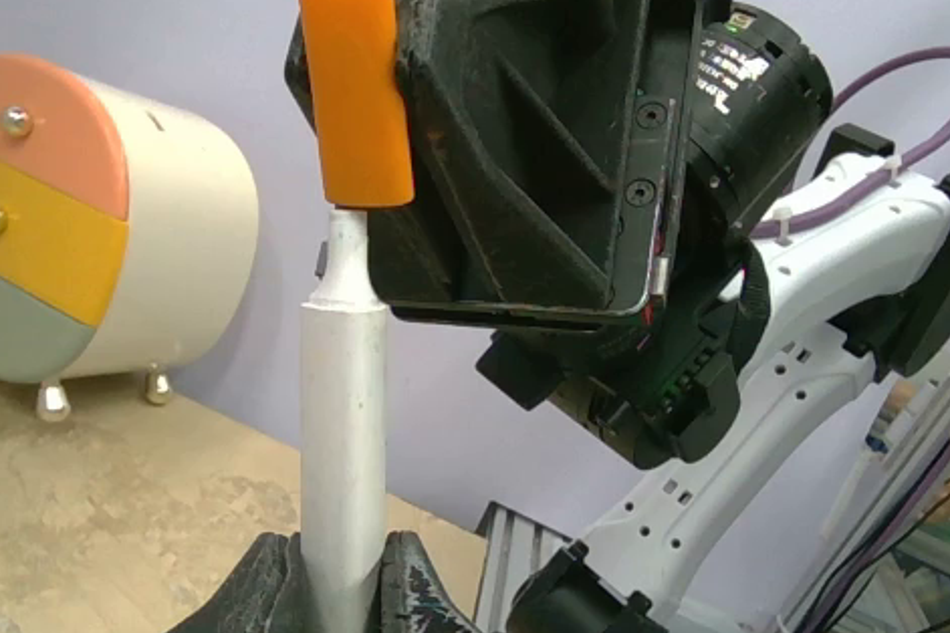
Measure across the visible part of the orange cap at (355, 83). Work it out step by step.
True size ~ 1.0 cm
Opposite edges: (313, 88), (393, 79)
Size in pixels = sqrt((393 - 313)**2 + (88 - 79)**2) = 81 px
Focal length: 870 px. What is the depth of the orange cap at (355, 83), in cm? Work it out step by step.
Depth = focal length * true size / size in pixels = 870 * 1.0 / 81 = 10.7 cm
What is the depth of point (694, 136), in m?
0.255
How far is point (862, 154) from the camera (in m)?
0.441
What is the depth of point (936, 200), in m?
0.413
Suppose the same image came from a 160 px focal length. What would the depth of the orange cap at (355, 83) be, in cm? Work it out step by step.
Depth = focal length * true size / size in pixels = 160 * 1.0 / 81 = 2.0 cm
